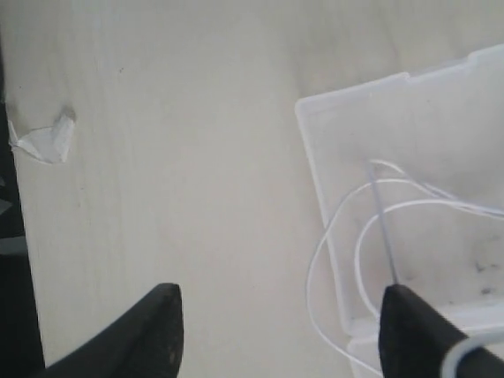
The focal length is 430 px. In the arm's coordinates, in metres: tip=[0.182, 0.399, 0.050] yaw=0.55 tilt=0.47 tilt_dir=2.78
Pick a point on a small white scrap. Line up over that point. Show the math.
Small white scrap: pixel (42, 141)
Going straight down, the gripper lands at: (322, 273)
Error right in the image ≈ -0.147 m
Error up in the image ≈ 0.057 m
Image right, in the arm's axes = (cos(yaw), sin(yaw)) = (cos(0.55), sin(0.55)) = (0.853, 0.523)
Image up, in the arm's axes = (-sin(yaw), cos(yaw)) = (-0.523, 0.853)
Move = error right × image right + error up × image up = -0.147 × (0.853, 0.523) + 0.057 × (-0.523, 0.853) = (-0.155, -0.028) m
New position = tip + move = (0.182, 0.399) + (-0.155, -0.028) = (0.027, 0.371) m
Distance to move = √((-0.155)² + (-0.028)²) = 0.158 m
Lined up to begin with (within 0.02 m)? 0.158 ≥ 0.02, so no
